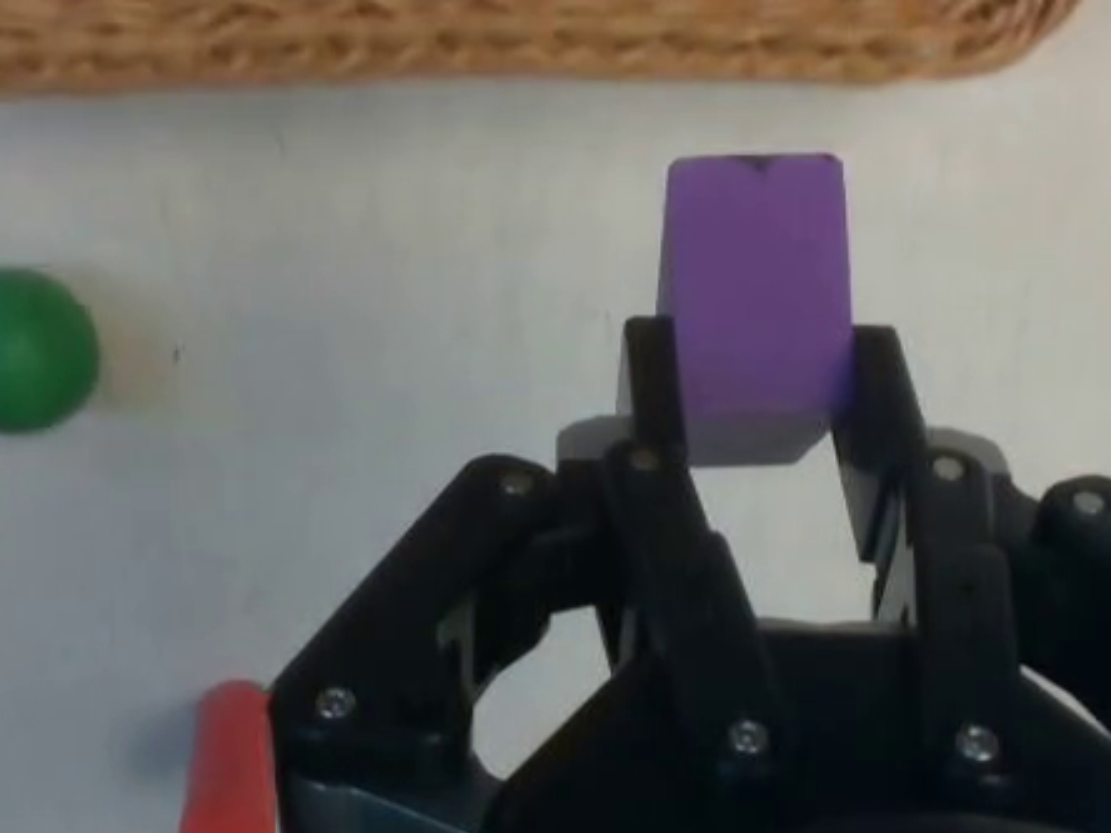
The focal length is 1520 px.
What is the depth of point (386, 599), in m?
0.17
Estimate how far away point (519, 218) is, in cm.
42.9
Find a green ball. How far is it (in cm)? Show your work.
Position in the image: (11, 338)
Edge pixels: (12, 268), (12, 431)
Apparent size = 431 - 268 = 163 px
Real size ~ 4.2 cm
Depth = focal length * real size / apparent size = 1520 * 4.2 / 163 = 39.2 cm
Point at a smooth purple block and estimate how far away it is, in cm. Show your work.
Position in the image: (754, 286)
Edge pixels: (751, 159), (759, 462)
Apparent size = sqrt((759 - 751)**2 + (462 - 159)**2) = 303 px
Real size ~ 4.3 cm
Depth = focal length * real size / apparent size = 1520 * 4.3 / 303 = 21.6 cm
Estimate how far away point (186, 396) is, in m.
0.45
